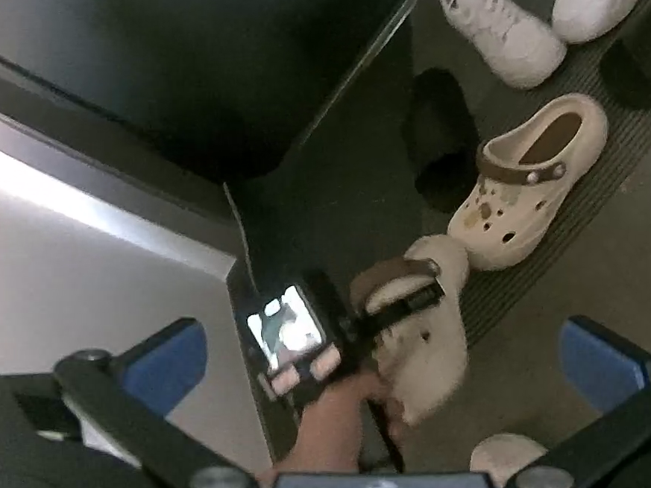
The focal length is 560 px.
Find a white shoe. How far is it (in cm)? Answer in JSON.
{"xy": [529, 168], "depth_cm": 61.3}
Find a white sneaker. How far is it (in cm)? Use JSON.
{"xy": [521, 50], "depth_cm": 74.1}
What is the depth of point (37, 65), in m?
0.959
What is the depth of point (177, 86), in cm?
109.7
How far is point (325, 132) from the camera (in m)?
1.191
